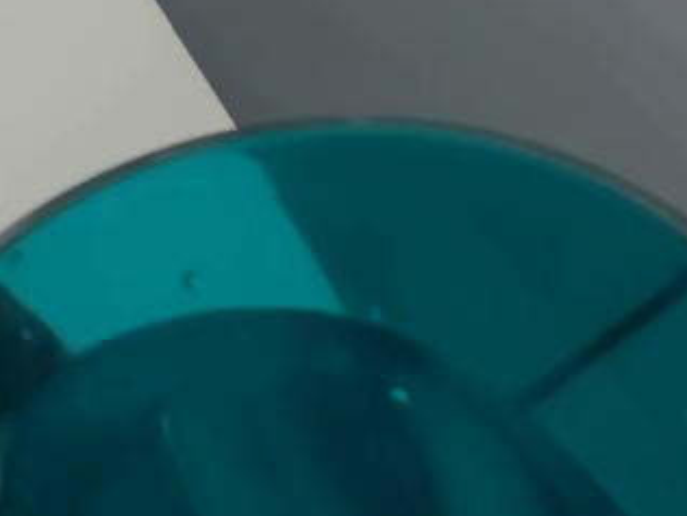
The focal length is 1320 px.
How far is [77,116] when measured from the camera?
0.345 m

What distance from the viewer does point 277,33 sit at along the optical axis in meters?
0.488

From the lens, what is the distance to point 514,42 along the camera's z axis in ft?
1.338

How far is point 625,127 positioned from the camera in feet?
1.280

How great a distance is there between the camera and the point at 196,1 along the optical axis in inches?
20.32

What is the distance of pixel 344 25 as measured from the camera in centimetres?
46.1

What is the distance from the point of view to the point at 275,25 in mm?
488

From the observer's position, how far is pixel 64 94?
34.6cm
